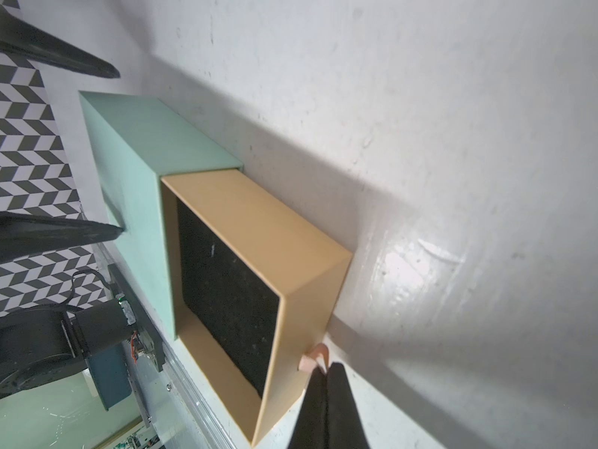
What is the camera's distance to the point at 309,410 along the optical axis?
0.222ft

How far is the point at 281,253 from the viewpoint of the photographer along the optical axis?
2.89 inches

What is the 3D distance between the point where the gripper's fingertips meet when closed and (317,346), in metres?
0.010

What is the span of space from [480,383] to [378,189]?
0.055 m

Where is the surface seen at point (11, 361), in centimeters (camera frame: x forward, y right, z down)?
(28.1, -32.2, 14.3)

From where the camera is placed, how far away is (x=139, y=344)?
40.5 cm

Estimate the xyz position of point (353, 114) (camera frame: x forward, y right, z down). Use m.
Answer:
(0.069, 0.015, -0.028)

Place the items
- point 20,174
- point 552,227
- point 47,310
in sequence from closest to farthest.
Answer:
point 552,227, point 47,310, point 20,174

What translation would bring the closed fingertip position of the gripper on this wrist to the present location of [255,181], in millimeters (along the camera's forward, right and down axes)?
(7, -23, -69)

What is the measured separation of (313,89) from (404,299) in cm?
6.4

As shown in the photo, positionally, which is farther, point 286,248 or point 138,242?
point 138,242

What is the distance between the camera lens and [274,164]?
0.302ft

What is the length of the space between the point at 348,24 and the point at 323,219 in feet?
0.163

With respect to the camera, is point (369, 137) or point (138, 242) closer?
point (369, 137)

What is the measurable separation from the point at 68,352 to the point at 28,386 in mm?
46

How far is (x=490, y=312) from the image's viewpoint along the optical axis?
0.194ft

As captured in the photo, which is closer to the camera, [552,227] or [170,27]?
[552,227]

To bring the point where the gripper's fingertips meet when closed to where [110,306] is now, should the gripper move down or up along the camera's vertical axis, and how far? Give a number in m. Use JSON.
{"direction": "down", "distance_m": 0.064}

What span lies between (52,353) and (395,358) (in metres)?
0.415

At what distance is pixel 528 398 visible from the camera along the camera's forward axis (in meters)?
0.058

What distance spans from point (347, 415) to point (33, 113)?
0.631m

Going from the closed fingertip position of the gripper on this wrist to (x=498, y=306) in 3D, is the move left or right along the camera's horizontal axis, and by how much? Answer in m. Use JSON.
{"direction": "right", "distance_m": 0.041}

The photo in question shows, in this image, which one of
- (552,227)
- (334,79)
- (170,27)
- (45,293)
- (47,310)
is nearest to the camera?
(552,227)

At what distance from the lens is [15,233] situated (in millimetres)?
125

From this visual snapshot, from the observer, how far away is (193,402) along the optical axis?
0.299 metres

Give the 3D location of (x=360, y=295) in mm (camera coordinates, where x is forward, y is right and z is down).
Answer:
(83, 21, 22)

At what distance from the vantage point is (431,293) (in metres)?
0.068
